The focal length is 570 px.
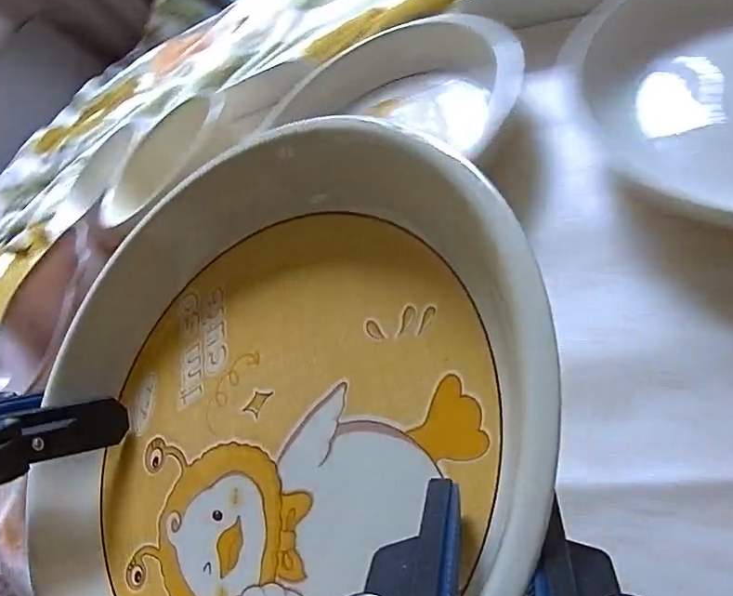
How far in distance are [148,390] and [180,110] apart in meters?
0.27

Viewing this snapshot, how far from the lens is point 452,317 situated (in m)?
0.13

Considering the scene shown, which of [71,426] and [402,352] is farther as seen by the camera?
[71,426]

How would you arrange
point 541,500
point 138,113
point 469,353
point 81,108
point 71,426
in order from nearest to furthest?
point 541,500 → point 469,353 → point 71,426 → point 138,113 → point 81,108

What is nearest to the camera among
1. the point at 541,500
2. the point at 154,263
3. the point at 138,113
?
the point at 541,500

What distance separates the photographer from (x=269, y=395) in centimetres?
15.8

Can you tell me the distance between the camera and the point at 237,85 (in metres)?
0.40

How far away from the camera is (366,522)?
125 mm

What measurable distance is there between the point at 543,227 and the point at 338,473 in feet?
0.47

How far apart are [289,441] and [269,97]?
0.32 meters

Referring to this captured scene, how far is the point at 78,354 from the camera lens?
188mm

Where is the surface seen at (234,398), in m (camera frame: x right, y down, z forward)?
(-0.040, 0.029, 0.166)

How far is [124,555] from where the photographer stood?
0.538 ft

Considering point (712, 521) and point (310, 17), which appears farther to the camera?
point (310, 17)

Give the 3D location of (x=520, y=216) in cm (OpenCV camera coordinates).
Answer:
(6.6, -3.6, 23.9)

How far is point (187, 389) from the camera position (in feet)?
0.58

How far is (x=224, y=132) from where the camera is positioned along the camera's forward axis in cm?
35.2

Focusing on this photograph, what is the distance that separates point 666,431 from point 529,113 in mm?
175

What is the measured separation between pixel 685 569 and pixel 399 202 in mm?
134

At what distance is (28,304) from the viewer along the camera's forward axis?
1.400 ft

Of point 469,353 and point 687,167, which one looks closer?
point 469,353

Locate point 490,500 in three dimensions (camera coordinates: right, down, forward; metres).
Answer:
(0.024, 0.041, 0.107)

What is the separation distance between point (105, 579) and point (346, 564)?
0.330ft
